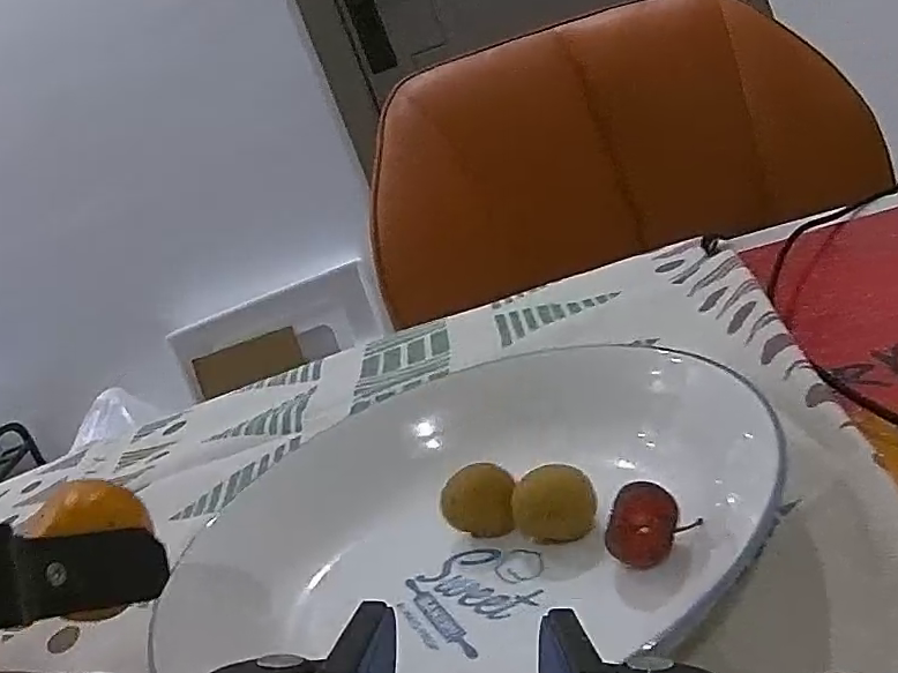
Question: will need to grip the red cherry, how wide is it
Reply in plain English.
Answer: I'd say 2.3 centimeters.

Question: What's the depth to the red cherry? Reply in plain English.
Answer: 24.7 centimeters from the camera.

